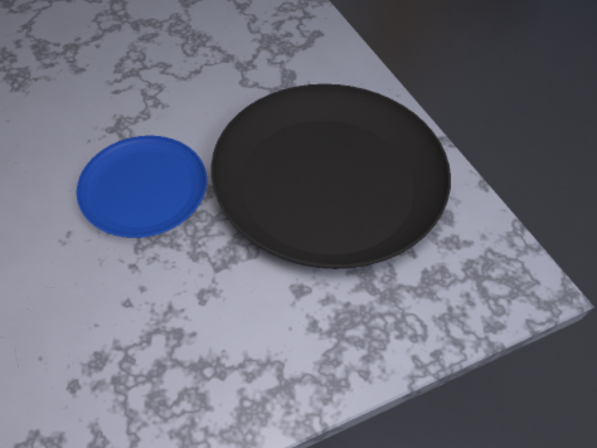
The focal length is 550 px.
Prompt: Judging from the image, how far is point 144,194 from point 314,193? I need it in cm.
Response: 17 centimetres

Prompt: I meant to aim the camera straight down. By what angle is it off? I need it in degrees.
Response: 35 deg

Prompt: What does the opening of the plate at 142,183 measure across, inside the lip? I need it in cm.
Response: 13 centimetres

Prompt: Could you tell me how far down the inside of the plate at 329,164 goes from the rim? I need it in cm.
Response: 3 centimetres

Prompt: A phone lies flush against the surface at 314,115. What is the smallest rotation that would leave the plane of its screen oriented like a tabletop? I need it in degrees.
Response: 28 deg

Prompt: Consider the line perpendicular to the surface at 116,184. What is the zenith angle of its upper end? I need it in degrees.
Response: 0 deg

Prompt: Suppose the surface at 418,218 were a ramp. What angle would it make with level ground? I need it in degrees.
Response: 34 deg

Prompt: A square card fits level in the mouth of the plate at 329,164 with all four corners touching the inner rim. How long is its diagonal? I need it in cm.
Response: 23 centimetres

